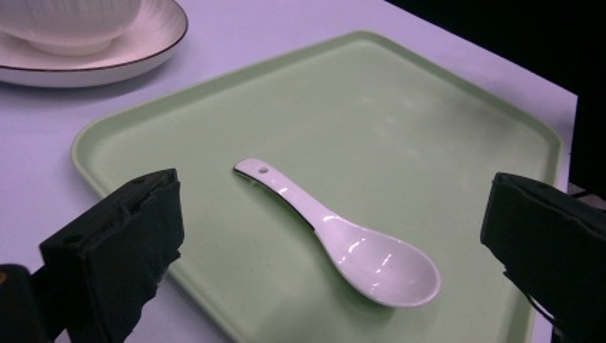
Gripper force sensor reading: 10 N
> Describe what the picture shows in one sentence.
A white spoon lies on a light green tray between two black gripper fingers, with part of a white bowl on a dark-rimmed plate in the upper left corner.
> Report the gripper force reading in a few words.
10 N
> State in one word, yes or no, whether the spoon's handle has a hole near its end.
Yes
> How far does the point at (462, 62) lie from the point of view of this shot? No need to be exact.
About 45cm
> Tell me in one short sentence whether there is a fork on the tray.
No, there is no fork on the tray.
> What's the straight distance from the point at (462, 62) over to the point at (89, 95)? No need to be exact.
About 46cm
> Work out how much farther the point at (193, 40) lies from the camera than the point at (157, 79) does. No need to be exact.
About 6cm
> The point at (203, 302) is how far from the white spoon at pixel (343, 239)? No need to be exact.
About 8cm
